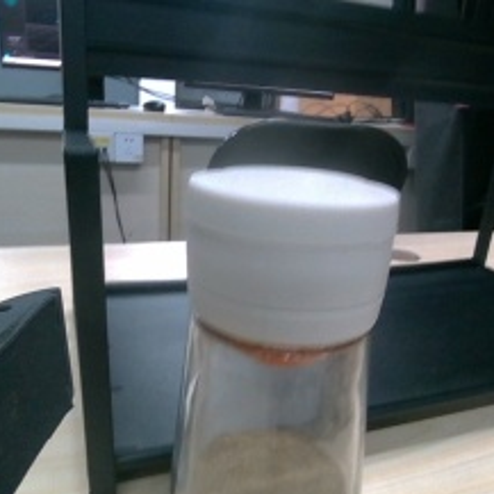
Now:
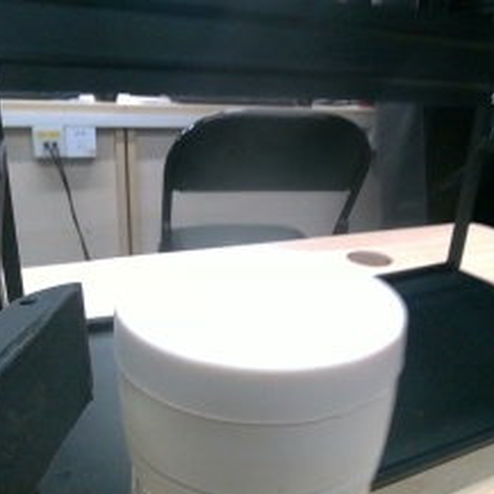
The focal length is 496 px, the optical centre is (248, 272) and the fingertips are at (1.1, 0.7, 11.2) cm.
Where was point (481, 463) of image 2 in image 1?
[485, 416]
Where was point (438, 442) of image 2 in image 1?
[445, 389]
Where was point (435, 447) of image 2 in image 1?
[443, 391]
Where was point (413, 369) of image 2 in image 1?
[432, 339]
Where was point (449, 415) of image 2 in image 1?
[459, 373]
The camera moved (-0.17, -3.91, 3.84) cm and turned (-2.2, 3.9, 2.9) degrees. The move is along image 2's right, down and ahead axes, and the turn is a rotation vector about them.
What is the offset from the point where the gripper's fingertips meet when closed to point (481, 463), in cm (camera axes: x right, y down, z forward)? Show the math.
In image 1: (485, 416)
Lens distortion: small
Corrected for the turn = (485, 416) rotated by (2.2, -3.9, -2.9) degrees = (449, 381)
Parallax in y = 381 - 463 = -82 px
Pixels from centre = 381 - 272 = 109 px
Depth = (focal length * move down - pixels from centre * move ahead) / parallax = (496 * (-3.91) - 109 * 3.84) / (-82) = (-1939.36 - 418.56) / (-82) = -2357.92 / (-82) = 28.8 cm
Right of the camera ≈ 13.7 cm
Down from the camera ≈ 11.2 cm
From the fingertips = (right, down, depth) - fingertips = (13.7, 11.2, 28.8) - (1.1, 0.7, 11.2) = (12.6, 10.5, 17.6) cm
If I closed now, would that point be between the fingertips? no
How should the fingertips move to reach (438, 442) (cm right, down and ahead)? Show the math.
In image 1: (445, 389)
Lens distortion: small
Corrected for the turn = (445, 389) rotated by (2.2, -3.9, -2.9) degrees = (410, 358)
Parallax in y = 358 - 442 = -84 px
Pixels from centre = 358 - 272 = 86 px
Depth = (focal length * move down - pixels from centre * move ahead) / parallax = (496 * (-3.91) - 86 * 3.84) / (-84) = (-1939.36 - 330.24) / (-84) = -2269.6 / (-84) = 27.0 cm
Right of the camera = (x - centre x) * depth / focal length = (438 - 248) * 27.0 / 496 = 10.3 cm
Down from the camera = (y - centre y) * depth / focal length = (442 - 272) * 27.0 / 496 = 9.3 cm
From the fingertips = (right, down, depth) - fingertips = (10.3, 9.3, 27.0) - (1.1, 0.7, 11.2) = (9.2, 8.6, 15.8) cm
If I closed now, would that point be between the fingertips? no
